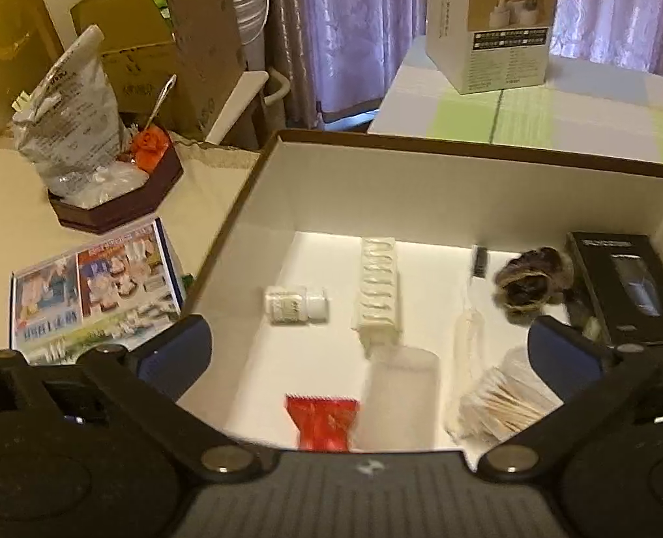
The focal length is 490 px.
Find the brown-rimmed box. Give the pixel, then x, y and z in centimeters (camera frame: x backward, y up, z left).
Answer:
[442, 148], at (-34.9, 8.9, -8.2)

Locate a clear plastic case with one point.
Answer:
(398, 395)

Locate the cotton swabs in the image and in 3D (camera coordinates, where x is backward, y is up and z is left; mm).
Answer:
(504, 408), at (-290, -92, -108)

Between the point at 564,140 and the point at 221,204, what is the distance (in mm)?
634

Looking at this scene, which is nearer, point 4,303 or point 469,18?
point 469,18

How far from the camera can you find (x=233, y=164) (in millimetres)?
991

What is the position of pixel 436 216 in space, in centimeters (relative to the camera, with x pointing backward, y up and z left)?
(-39.9, 4.3, -8.7)

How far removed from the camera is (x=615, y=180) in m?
0.326

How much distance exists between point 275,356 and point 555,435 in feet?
1.029

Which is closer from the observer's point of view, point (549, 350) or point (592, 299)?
point (549, 350)

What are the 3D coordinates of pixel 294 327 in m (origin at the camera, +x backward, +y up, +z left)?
(-0.384, -0.047, 0.029)

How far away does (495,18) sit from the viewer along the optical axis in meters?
0.488

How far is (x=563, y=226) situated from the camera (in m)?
0.372

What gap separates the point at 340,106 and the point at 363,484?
1729 mm

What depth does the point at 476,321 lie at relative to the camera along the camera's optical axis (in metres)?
0.368

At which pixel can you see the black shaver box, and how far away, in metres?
(628, 288), 0.312 metres

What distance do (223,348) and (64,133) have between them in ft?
2.490

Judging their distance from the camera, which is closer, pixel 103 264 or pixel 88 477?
pixel 88 477

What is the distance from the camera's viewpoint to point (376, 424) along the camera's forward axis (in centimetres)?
32.0

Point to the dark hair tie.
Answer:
(530, 284)

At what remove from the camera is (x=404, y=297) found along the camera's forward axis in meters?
0.394

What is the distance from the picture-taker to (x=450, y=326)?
371 mm

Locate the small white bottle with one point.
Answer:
(294, 304)
